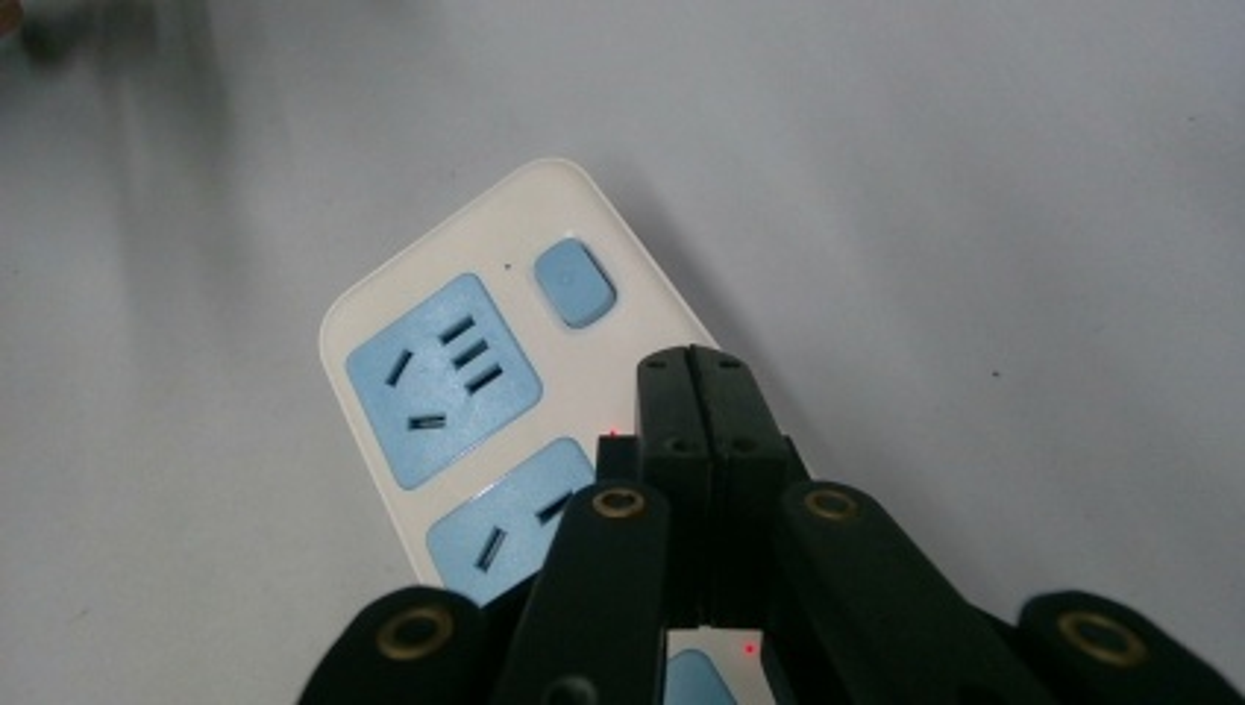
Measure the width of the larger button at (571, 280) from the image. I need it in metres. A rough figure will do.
Around 0.01 m across.
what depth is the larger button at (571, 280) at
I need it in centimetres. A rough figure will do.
13 cm from the camera.
